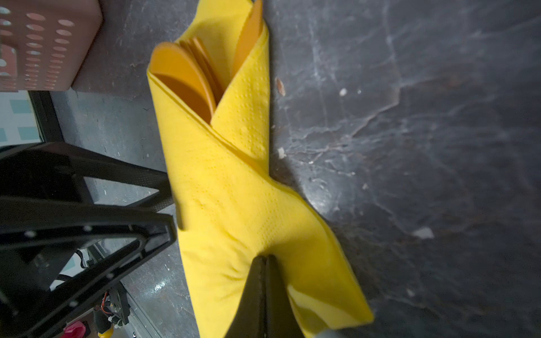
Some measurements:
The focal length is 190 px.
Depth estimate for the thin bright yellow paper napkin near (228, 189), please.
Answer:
about 8 centimeters
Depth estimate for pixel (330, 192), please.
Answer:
about 7 centimeters
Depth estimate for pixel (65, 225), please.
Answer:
about 7 centimeters
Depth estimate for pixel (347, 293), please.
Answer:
about 7 centimeters
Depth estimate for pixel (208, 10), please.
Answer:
about 8 centimeters
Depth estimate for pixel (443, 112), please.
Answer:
about 5 centimeters
